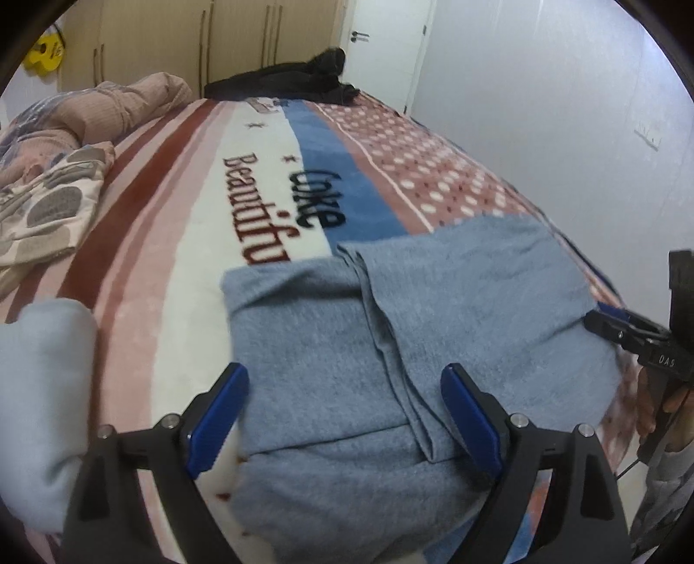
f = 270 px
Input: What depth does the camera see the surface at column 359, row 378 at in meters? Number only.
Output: 0.133
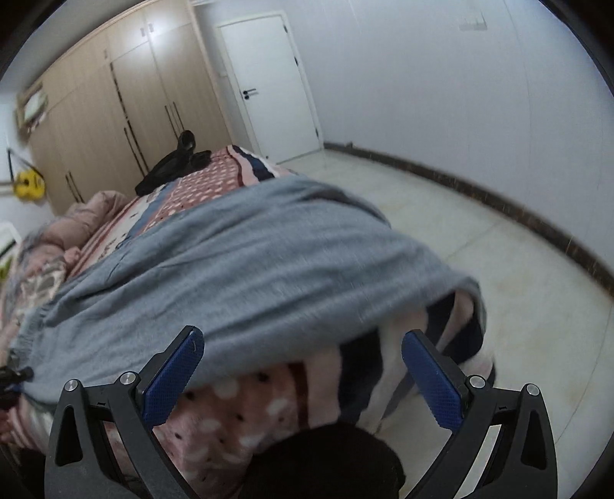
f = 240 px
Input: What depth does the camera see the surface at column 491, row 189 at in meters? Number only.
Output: 0.955
